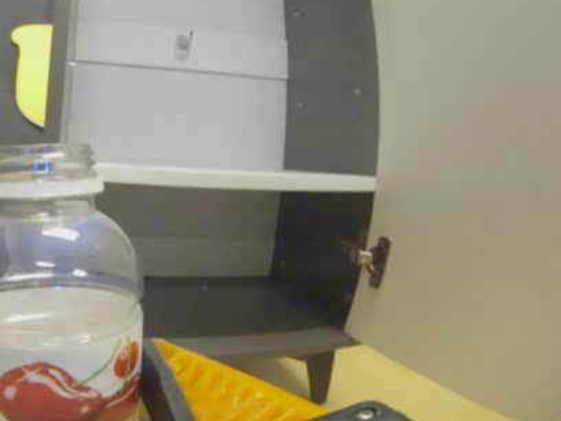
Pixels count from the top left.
How far does the point at column 95, row 285 lie from the point of view of this shot (mm)?
110 millimeters
How far away from the viewer does the bottle sit (mm)?
99 millimeters
I want to know how far the point at column 63, row 255 is from the camera. I need it in mm.
106 millimeters
Tell me the distance from the viewpoint to the cabinet at column 215, row 59. I need it in mm.
694 millimeters
